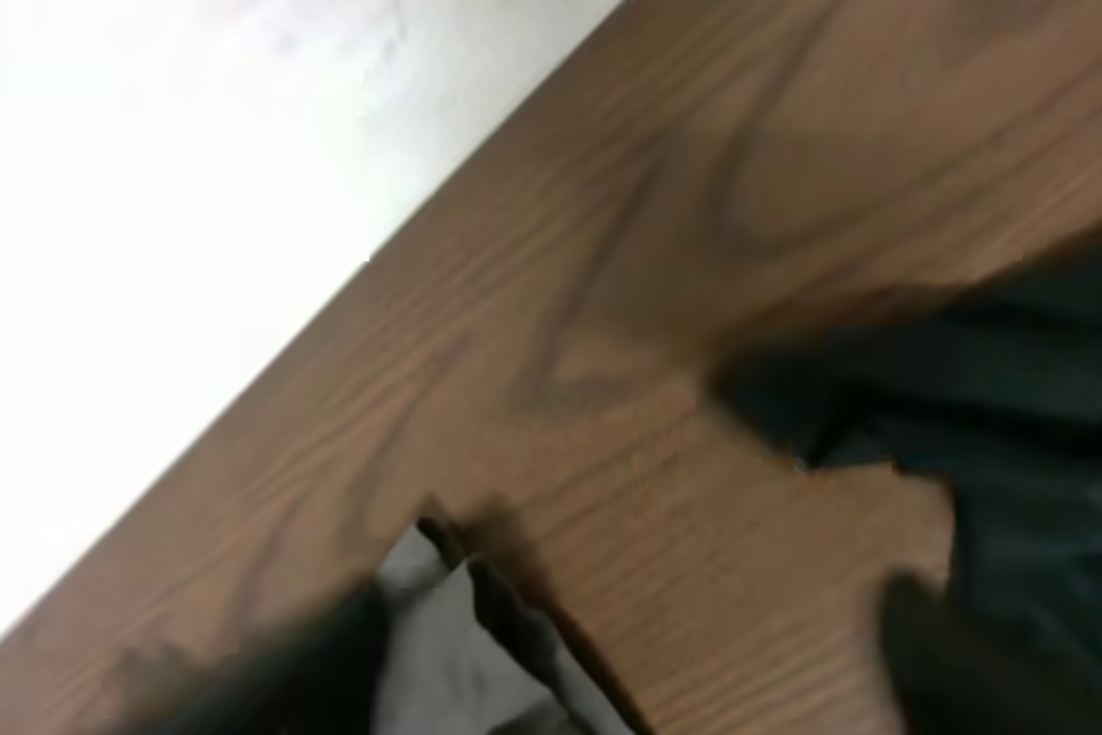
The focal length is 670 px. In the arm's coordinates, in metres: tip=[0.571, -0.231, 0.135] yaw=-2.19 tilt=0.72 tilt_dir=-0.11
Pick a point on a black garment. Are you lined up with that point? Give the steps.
Black garment: pixel (1076, 397)
Going straight down, the gripper lands at: (797, 531)
Offset right in the picture ≈ 0.081 m
Offset up in the picture ≈ 0.041 m
Picture right, in the arm's axes = (cos(yaw), sin(yaw)) = (cos(-2.19), sin(-2.19)) = (-0.580, -0.814)
Picture up, in the arm's axes = (-sin(yaw), cos(yaw)) = (0.814, -0.580)
Move = offset right × picture right + offset up × picture up = 0.081 × (-0.580, -0.814) + 0.041 × (0.814, -0.580) = (-0.014, -0.090) m
New position = tip + move = (0.571, -0.231) + (-0.014, -0.090) = (0.557, -0.321) m
Distance to move = √((-0.014)² + (-0.090)²) = 0.091 m
Lined up (within 0.02 m)? 0.091 ≥ 0.02, so no
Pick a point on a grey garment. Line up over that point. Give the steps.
Grey garment: pixel (482, 676)
Going straight down, the gripper lands at: (797, 531)
Offset right in the picture ≈ -0.094 m
Offset up in the picture ≈ -0.047 m
Picture right, in the arm's axes = (cos(yaw), sin(yaw)) = (cos(-2.19), sin(-2.19)) = (-0.580, -0.814)
Picture up, in the arm's axes = (-sin(yaw), cos(yaw)) = (0.814, -0.580)
Move = offset right × picture right + offset up × picture up = -0.094 × (-0.580, -0.814) + (-0.047) × (0.814, -0.580) = (0.016, 0.104) m
New position = tip + move = (0.571, -0.231) + (0.016, 0.104) = (0.587, -0.127) m
Distance to move = √(0.016² + 0.104²) = 0.105 m
Lined up already (within 0.02 m)? 0.105 ≥ 0.02, so no
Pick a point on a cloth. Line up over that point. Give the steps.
Cloth: pixel (433, 660)
Going straight down, the gripper lands at: (797, 531)
Offset right in the picture ≈ -0.111 m
Offset up in the picture ≈ -0.044 m
Picture right, in the arm's axes = (cos(yaw), sin(yaw)) = (cos(-2.19), sin(-2.19)) = (-0.580, -0.814)
Picture up, in the arm's axes = (-sin(yaw), cos(yaw)) = (0.814, -0.580)
Move = offset right × picture right + offset up × picture up = -0.111 × (-0.580, -0.814) + (-0.044) × (0.814, -0.580) = (0.029, 0.116) m
New position = tip + move = (0.571, -0.231) + (0.029, 0.116) = (0.600, -0.115) m
Distance to move = √(0.029² + 0.116²) = 0.120 m
Lined up already (within 0.02 m)? 0.120 ≥ 0.02, so no
